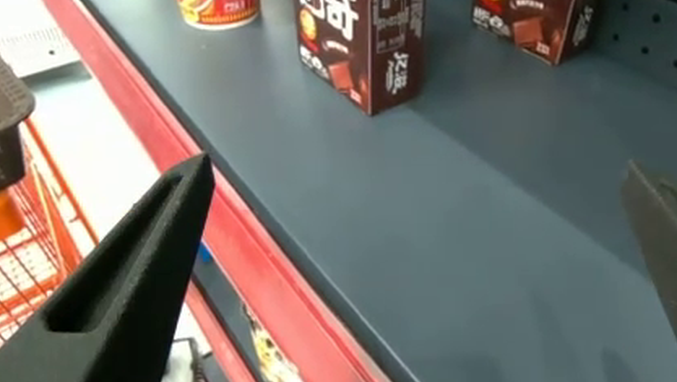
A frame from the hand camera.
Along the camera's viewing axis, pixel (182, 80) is 357 mm out.
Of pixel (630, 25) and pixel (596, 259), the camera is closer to pixel (596, 259).
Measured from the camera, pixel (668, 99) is 317 mm away.
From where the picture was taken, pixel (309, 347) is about 254 mm away.
